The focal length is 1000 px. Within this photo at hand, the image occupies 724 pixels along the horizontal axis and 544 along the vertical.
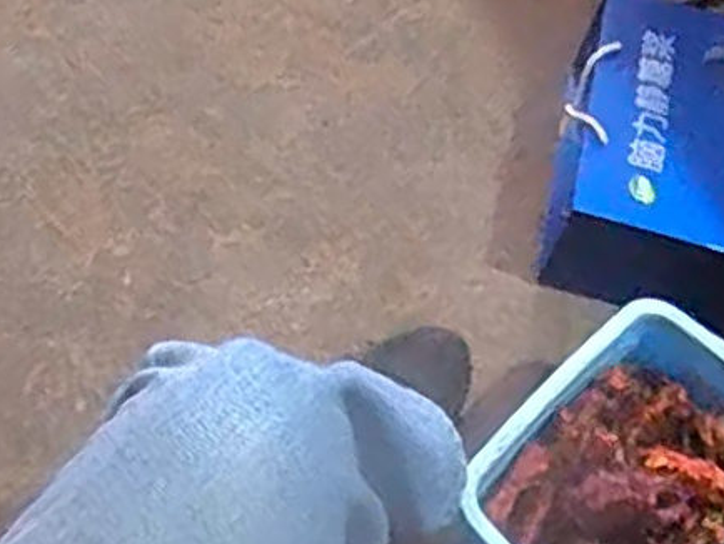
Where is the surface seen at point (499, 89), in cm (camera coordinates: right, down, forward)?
(16.1, -21.4, 116.8)

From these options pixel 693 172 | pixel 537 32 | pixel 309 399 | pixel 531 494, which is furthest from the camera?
pixel 537 32

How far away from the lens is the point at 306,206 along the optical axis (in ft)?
3.43

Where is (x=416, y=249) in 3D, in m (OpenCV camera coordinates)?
(0.055, -0.024, 1.027)

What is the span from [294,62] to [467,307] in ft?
1.19

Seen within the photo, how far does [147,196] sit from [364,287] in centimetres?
24.5

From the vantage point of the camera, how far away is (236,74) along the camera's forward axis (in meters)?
1.12

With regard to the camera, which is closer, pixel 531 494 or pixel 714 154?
pixel 531 494

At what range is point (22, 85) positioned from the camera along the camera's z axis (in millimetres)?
1087

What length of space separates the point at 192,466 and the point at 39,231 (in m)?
0.64

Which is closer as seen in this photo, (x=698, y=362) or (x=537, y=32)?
(x=698, y=362)

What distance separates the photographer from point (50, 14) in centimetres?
114.2

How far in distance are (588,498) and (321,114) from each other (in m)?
0.51

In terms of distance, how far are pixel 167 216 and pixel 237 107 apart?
15.7 cm

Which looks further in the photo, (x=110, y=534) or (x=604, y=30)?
(x=604, y=30)

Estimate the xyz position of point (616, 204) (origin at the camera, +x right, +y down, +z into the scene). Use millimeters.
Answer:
(232, -63, 926)

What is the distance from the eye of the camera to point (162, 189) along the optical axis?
103.9 centimetres

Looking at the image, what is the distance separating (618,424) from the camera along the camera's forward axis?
33.36 inches

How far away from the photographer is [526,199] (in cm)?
115.4

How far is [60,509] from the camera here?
430mm

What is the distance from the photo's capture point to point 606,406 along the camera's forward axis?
2.798 feet

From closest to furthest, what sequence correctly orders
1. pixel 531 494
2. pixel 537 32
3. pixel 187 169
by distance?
pixel 531 494 → pixel 187 169 → pixel 537 32

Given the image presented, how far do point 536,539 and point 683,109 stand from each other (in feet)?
1.46
